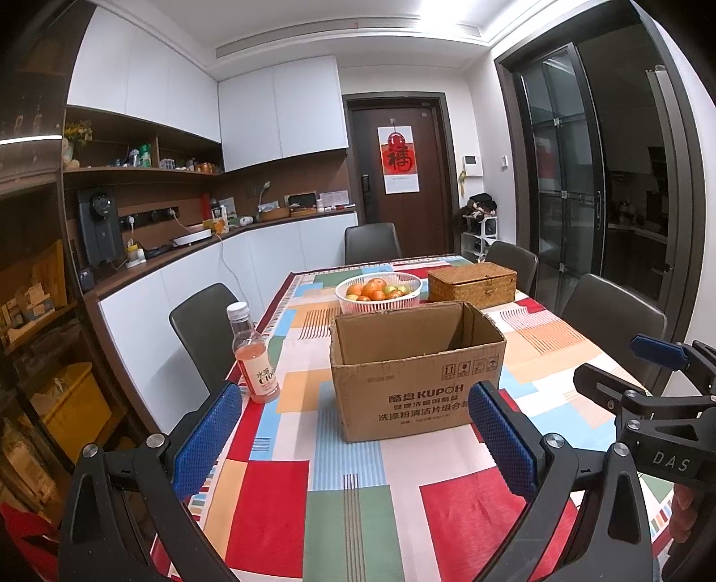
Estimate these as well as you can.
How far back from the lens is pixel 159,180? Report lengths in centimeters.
133.7
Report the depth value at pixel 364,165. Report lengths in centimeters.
236.8
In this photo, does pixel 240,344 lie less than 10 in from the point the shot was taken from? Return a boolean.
False
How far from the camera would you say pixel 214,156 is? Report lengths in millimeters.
1935
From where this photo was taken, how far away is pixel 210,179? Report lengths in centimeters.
199.2
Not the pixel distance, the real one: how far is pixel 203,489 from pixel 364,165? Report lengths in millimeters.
2628
